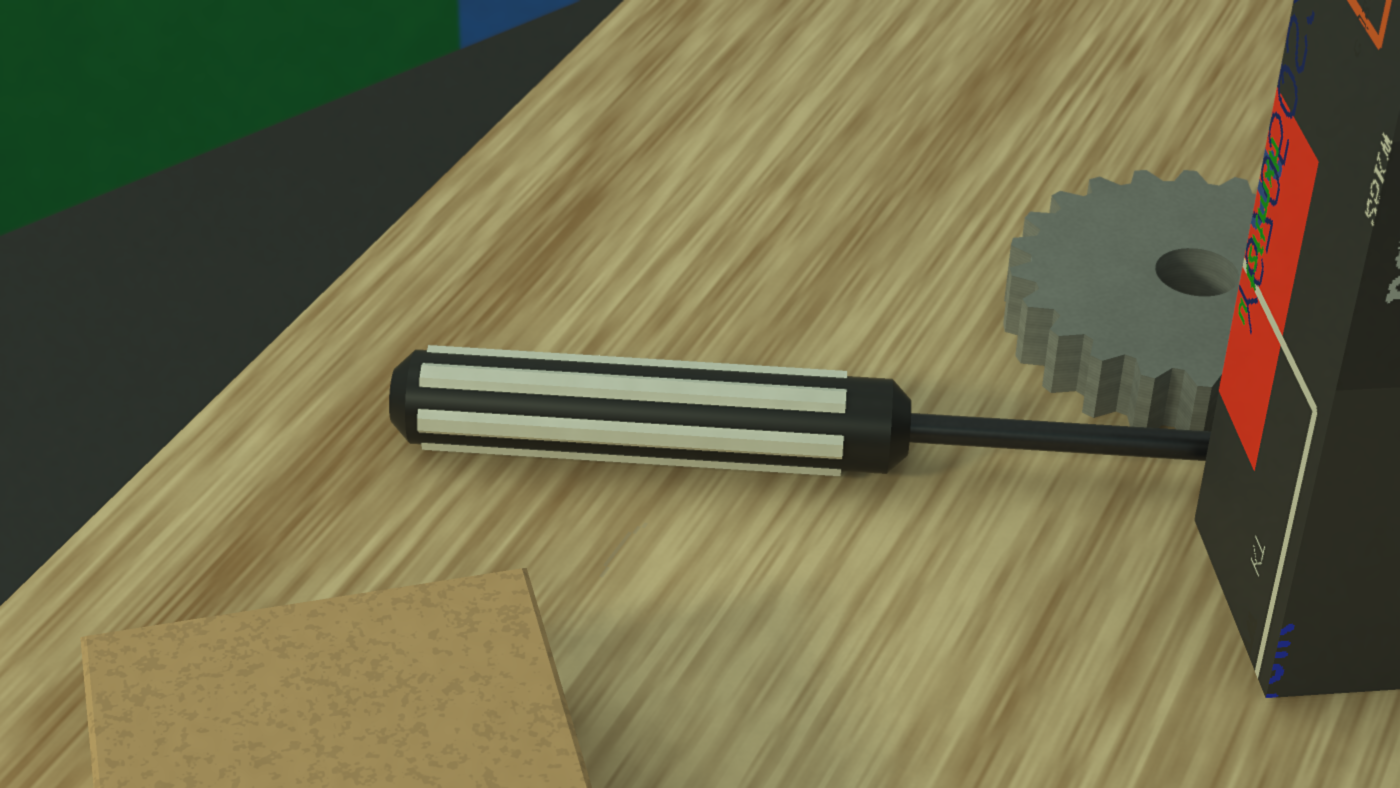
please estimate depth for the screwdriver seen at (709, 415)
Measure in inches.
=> 14.7 in.
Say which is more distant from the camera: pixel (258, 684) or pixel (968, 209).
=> Pixel (968, 209).
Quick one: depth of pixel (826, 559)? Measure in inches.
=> 14.4 in.
